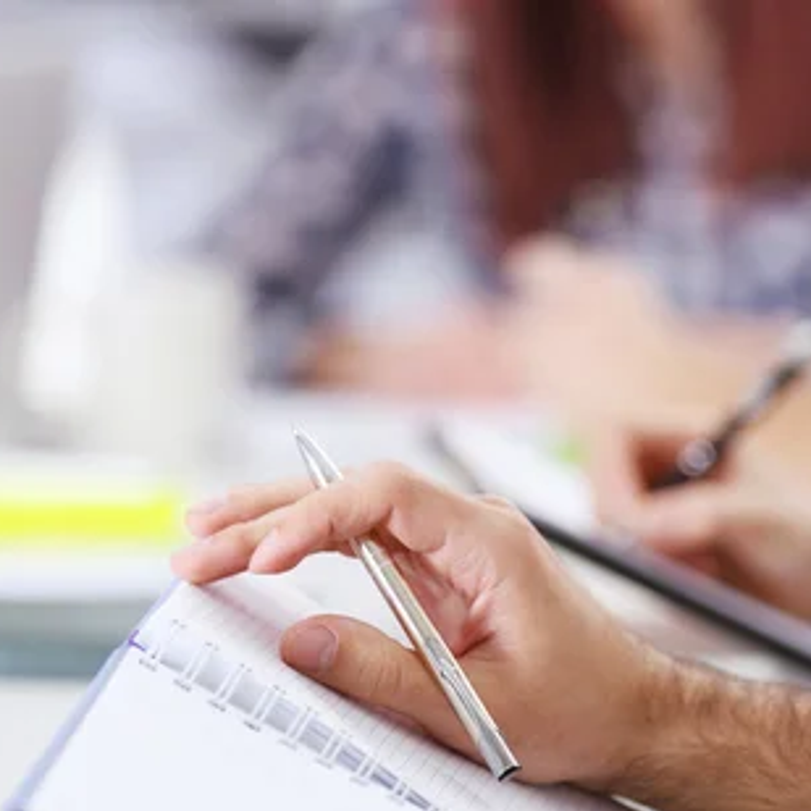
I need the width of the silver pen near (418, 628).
around 0.3 inches
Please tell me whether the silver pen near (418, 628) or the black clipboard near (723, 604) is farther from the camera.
the black clipboard
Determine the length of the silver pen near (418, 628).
around 4.8 inches
